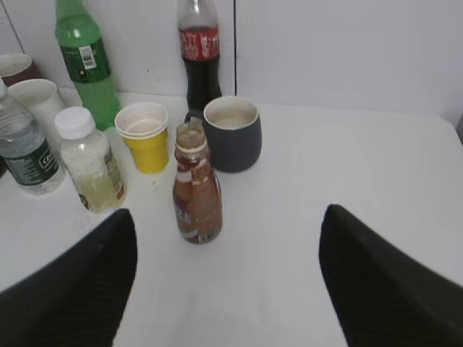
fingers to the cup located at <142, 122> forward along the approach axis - 39.8 cm
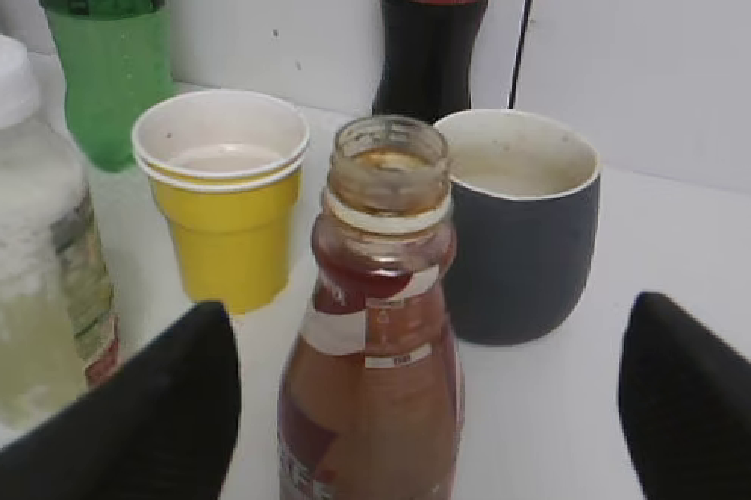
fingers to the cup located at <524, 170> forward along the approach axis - 23.1 cm
